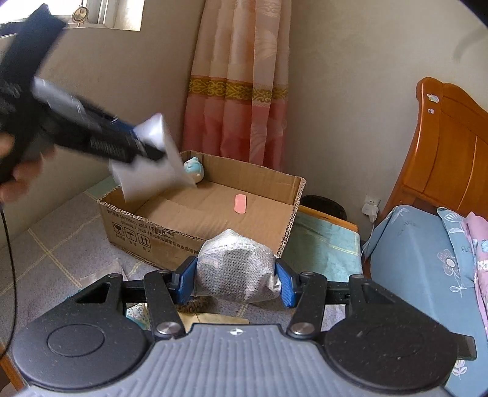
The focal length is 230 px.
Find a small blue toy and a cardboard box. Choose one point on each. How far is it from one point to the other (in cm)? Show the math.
Small blue toy: pixel (194, 167), depth ≈ 44.3 cm
Cardboard box: pixel (163, 229), depth ≈ 24.9 cm
Gap across the image ≈ 10.7 cm
Depth gap = 44.3 - 24.9 = 19.4 cm
Straight-line distance = sqrt(gap across the image^2 + depth gap^2) = sqrt(10.7^2 + 19.4^2) = 22.2 cm
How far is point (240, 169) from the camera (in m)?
0.455
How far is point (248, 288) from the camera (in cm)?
12.2
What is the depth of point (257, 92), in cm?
67.0
